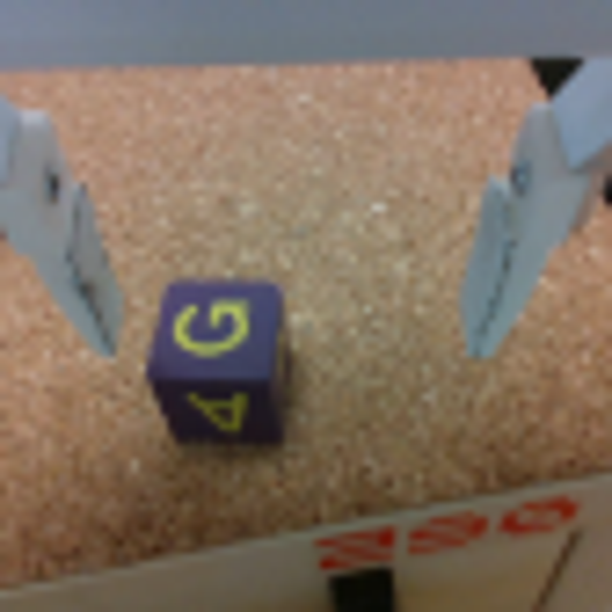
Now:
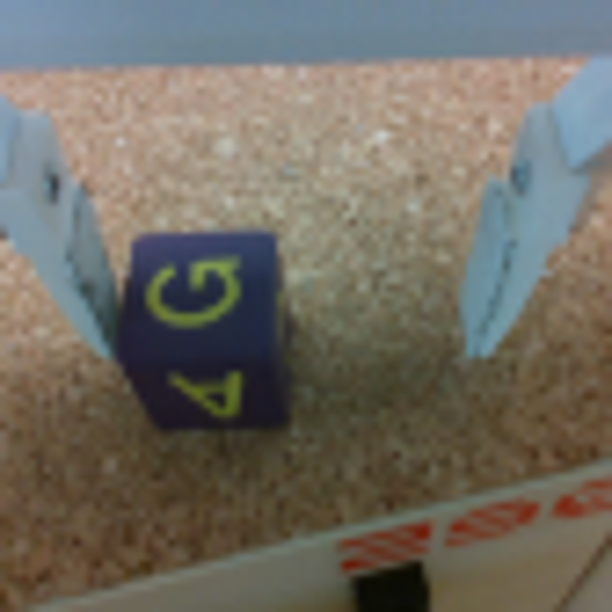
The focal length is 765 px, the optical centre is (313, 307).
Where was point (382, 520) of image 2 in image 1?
[352, 523]
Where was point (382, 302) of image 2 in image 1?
[367, 344]
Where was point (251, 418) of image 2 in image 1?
[252, 434]
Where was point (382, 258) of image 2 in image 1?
[371, 308]
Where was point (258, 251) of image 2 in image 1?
[265, 296]
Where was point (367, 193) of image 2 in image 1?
[363, 253]
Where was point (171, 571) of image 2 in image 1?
[178, 555]
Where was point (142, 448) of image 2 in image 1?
[161, 454]
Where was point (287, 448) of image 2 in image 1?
[281, 460]
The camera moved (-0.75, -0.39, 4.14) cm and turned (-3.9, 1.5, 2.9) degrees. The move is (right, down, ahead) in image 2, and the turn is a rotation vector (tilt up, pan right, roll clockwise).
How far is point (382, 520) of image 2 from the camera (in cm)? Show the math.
Same point in image 1: (352, 523)
Lens distortion: small
Without the rotation = (352, 523) rotated by (3.9, -1.5, -2.9) degrees = (341, 466)
Disparity in y = 466 − 520 = -54 px
Pixels from centre = 466 − 307 = 159 px
Depth = (focal length × move down − pixels from centre × move ahead) / disparity = (765 × (-0.39) − 159 × 4.14) / (-54) = (-298.35 − 658.26) / (-54) = -956.61 / (-54) = 17.7 cm
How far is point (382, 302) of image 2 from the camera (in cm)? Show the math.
Same point in image 1: (367, 344)
Lens distortion: small
Without the rotation = (367, 344) rotated by (3.9, -1.5, -2.9) degrees = (347, 290)
Disparity in x = 347 − 382 = -35 px
Pixels from centre = 347 − 313 = 34 px
Depth = (focal length × move right − pixels from centre × move ahead) / disparity = (765 × (-0.75) − 34 × 4.14) / (-35) = (-573.75 − 140.76) / (-35) = -714.51 / (-35) = 20.4 cm
